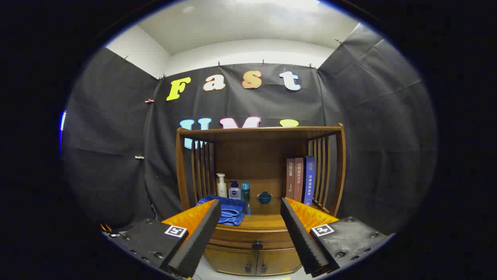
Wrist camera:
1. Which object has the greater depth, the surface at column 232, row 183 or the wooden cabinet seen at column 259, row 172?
the wooden cabinet seen at column 259, row 172
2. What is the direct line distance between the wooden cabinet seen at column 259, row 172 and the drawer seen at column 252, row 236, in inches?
around 16.8 inches
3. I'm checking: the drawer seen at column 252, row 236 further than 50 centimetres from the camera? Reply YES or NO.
NO
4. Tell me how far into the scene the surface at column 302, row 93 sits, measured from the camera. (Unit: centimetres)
around 116.6 centimetres
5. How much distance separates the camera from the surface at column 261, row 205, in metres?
around 0.557 metres
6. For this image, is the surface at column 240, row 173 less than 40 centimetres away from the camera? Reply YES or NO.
NO
